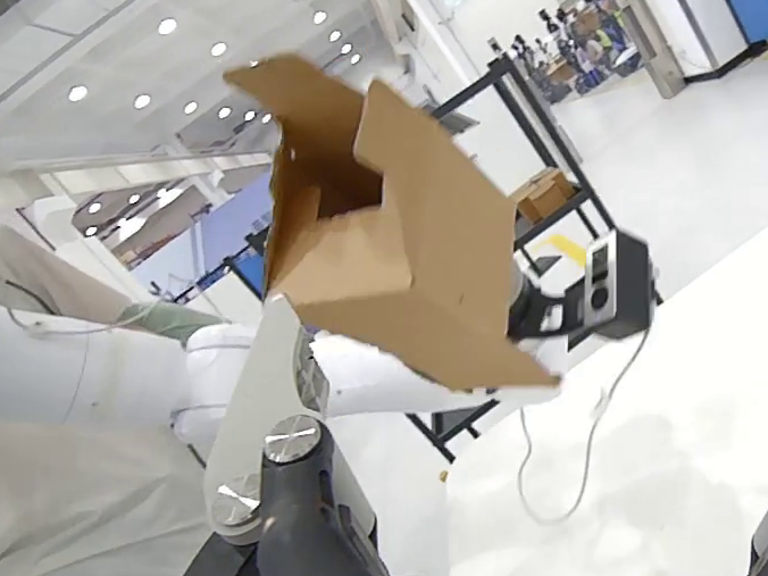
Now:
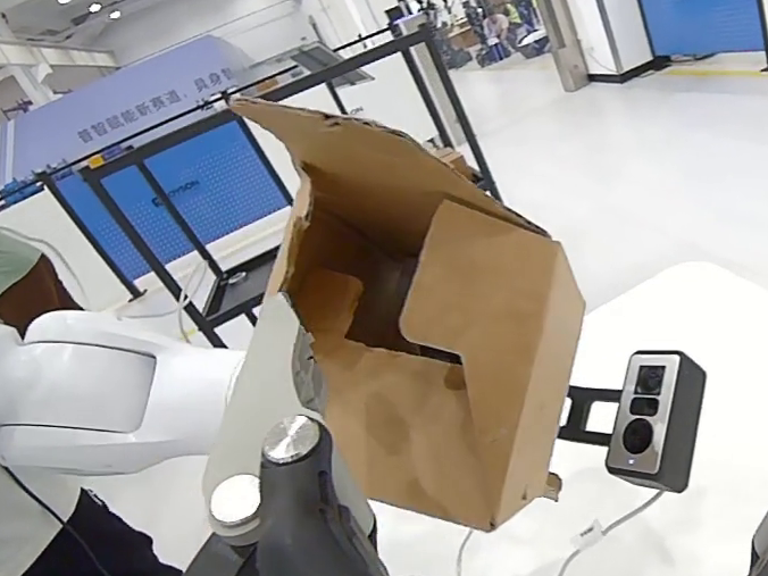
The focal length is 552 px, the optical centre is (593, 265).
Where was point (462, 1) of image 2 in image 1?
[554, 38]
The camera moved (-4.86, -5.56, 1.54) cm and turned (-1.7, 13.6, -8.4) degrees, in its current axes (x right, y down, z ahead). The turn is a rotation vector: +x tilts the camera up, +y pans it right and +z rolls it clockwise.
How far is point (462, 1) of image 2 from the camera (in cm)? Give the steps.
Same point in image 1: (554, 38)
Lens distortion: small
Without the rotation = (554, 38) rotated by (1.7, -13.6, 8.4) degrees = (454, -4)
Disparity in x = 454 - 462 = -8 px, too small to triangulate
Depth ~ 511.2 cm
